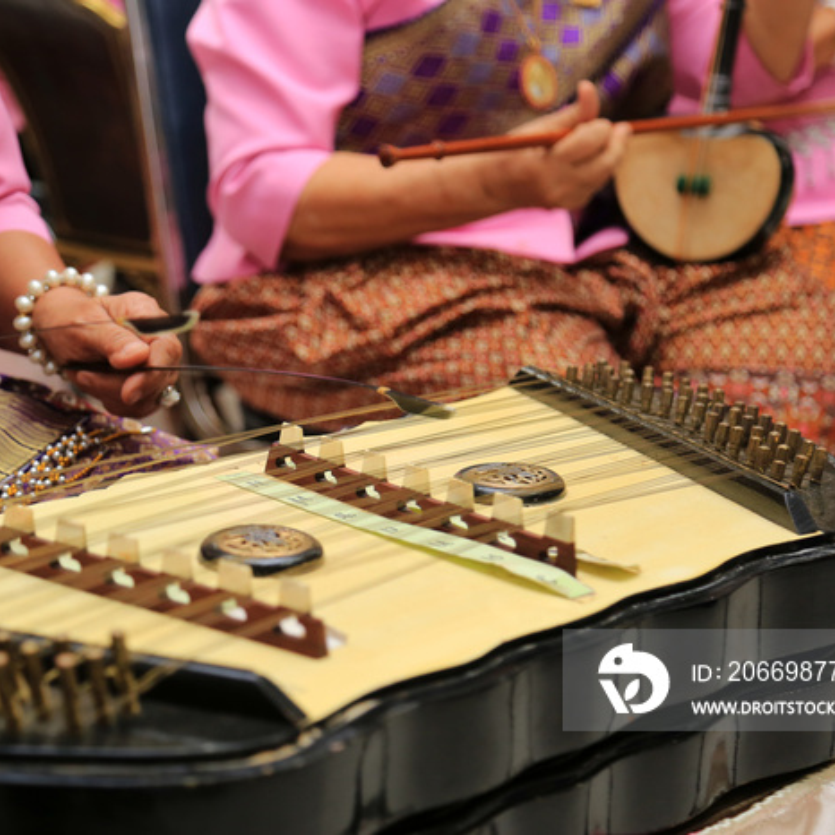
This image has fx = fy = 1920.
object width the pearl bracelet at [31, 305] ... 0.06 m.
farther item, the pearl bracelet at [31, 305] vs the tuning pin at [68, 690] ... The pearl bracelet.
